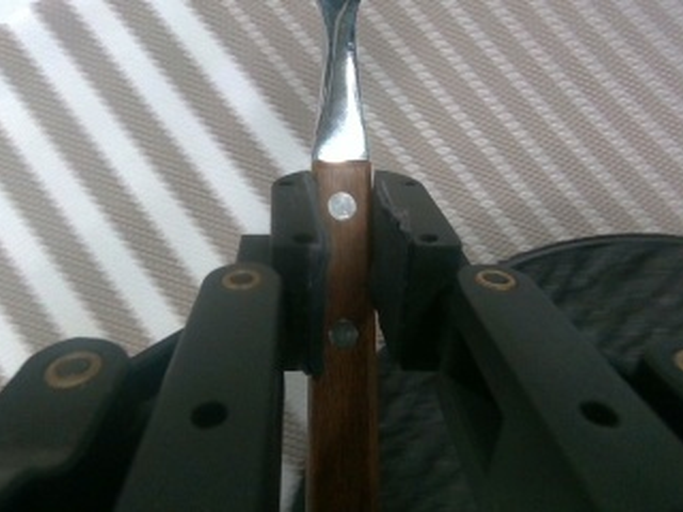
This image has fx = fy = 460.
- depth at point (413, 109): 0.16 m
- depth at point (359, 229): 0.10 m
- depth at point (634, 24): 0.17 m
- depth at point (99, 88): 0.15 m
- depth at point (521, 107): 0.17 m
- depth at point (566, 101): 0.17 m
